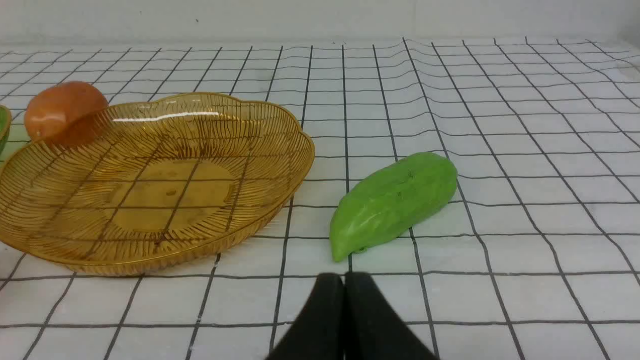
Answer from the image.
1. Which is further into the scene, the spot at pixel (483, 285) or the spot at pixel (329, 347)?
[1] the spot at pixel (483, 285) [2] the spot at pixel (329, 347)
[1]
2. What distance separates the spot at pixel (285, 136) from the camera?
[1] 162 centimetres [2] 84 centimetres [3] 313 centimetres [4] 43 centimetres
[4]
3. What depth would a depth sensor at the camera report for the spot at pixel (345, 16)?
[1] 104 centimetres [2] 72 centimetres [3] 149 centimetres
[2]
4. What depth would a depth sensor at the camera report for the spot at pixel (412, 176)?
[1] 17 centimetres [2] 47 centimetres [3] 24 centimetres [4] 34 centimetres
[4]
